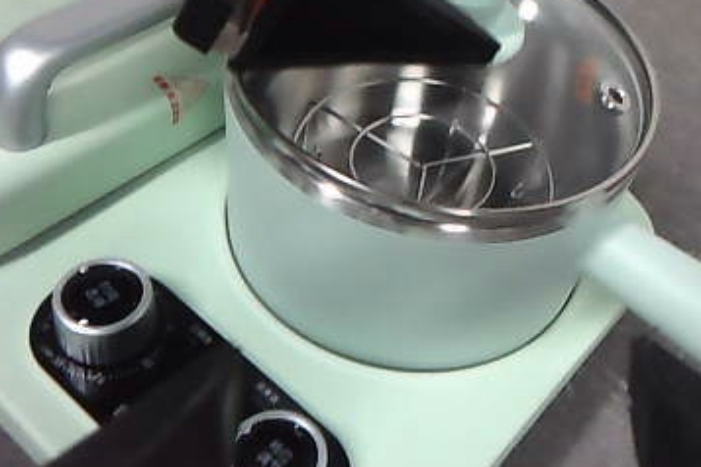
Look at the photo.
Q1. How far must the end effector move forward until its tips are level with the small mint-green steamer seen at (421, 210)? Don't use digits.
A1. fourteen centimetres

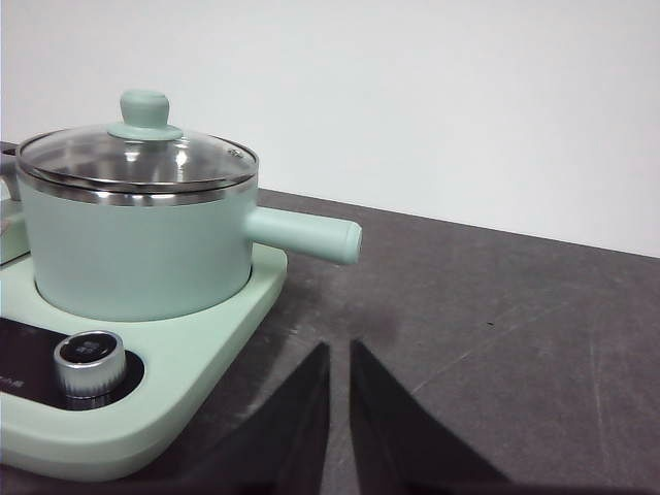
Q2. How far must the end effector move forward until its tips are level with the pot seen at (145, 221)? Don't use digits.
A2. sixteen centimetres

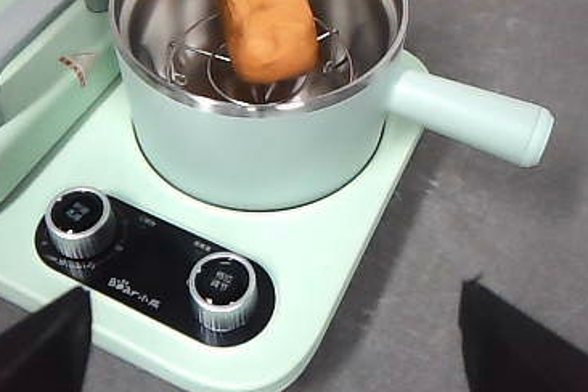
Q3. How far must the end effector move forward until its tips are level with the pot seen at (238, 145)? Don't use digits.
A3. twenty-two centimetres

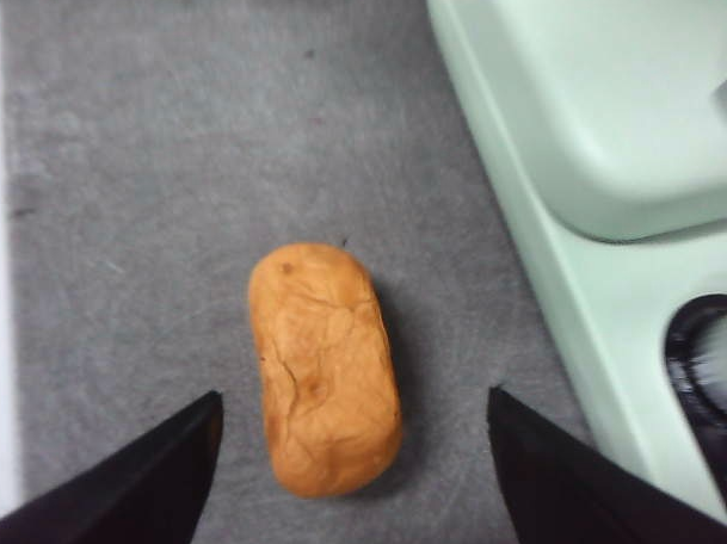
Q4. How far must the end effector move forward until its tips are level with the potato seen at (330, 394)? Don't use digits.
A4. four centimetres

